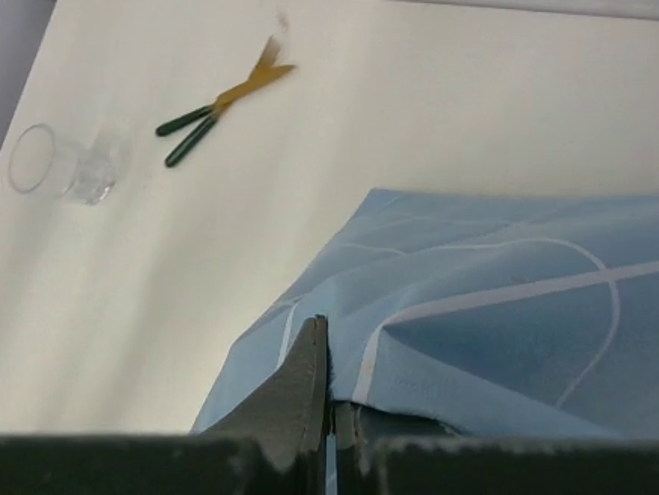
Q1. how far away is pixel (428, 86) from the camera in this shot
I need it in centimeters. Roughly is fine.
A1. Pixel (428, 86) sits about 54 centimeters away.

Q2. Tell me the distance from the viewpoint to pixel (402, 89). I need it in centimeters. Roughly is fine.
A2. Maybe 55 centimeters.

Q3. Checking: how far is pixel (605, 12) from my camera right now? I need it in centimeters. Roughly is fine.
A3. 47 centimeters from the camera.

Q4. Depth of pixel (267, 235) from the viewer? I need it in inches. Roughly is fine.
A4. Approximately 24 inches.

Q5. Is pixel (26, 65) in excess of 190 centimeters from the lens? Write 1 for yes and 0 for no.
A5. 0

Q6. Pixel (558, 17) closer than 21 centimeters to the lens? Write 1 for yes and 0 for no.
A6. 0

